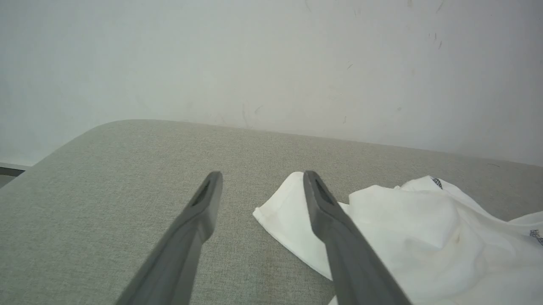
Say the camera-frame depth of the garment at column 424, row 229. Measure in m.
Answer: Maybe 0.155 m.
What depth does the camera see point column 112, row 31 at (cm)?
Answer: The depth is 46.3 cm.
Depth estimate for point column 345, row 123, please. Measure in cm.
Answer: Somewhere near 55.3 cm.
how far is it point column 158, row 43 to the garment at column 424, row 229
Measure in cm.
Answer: Approximately 57.5 cm.
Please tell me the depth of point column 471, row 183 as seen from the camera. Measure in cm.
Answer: Around 32.0 cm.
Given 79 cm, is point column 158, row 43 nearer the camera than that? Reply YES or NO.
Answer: YES
